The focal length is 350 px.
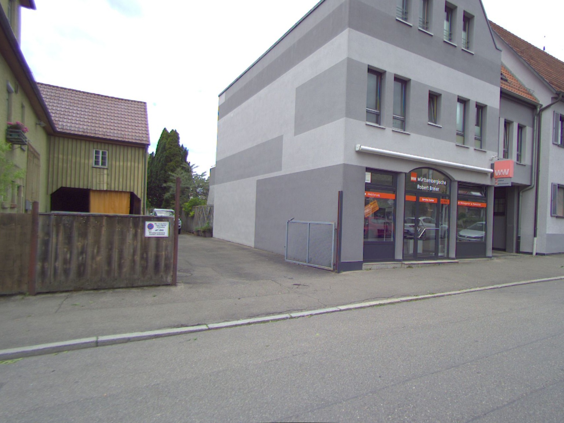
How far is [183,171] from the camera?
26957 millimetres

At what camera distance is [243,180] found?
632 inches

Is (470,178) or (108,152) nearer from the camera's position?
(470,178)

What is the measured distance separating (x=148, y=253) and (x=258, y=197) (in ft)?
25.2

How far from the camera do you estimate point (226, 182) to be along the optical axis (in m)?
18.2

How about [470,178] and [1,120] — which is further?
[470,178]

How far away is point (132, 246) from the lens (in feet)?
23.4

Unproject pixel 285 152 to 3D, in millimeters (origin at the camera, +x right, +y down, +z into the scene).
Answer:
(132, -2060, 12642)

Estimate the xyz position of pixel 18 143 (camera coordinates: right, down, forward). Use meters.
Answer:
(-8.46, -2.10, 11.61)

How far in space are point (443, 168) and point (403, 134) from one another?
225 cm

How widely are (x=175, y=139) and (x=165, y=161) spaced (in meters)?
2.03

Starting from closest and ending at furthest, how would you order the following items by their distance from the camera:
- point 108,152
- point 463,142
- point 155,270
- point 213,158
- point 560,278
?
point 155,270 < point 560,278 < point 463,142 < point 213,158 < point 108,152

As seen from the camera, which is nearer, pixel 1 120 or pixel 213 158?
pixel 1 120

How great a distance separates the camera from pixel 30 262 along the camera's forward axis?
6.32m

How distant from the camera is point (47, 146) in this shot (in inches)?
804

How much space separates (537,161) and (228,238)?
48.6 feet

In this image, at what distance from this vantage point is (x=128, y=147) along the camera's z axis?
22.3 metres

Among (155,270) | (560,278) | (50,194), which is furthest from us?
(50,194)

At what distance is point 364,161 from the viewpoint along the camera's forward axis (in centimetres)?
1006

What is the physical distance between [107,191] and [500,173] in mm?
21137

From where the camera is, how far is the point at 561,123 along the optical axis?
15.6 meters

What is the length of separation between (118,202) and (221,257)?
1382 cm

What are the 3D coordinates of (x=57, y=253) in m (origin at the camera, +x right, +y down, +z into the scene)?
(-4.06, 0.74, 6.49)
